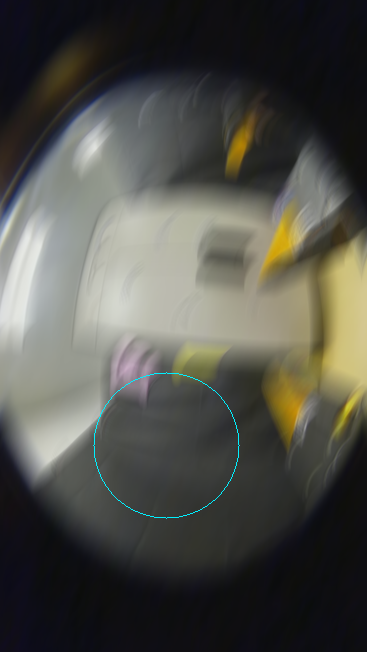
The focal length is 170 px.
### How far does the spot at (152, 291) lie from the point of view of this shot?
0.459 meters

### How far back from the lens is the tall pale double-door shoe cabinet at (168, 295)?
0.453 meters

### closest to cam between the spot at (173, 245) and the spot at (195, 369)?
the spot at (173, 245)

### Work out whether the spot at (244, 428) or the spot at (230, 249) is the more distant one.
the spot at (244, 428)

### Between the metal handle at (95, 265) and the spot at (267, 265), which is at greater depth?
the metal handle at (95, 265)

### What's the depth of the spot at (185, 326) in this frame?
0.445 meters

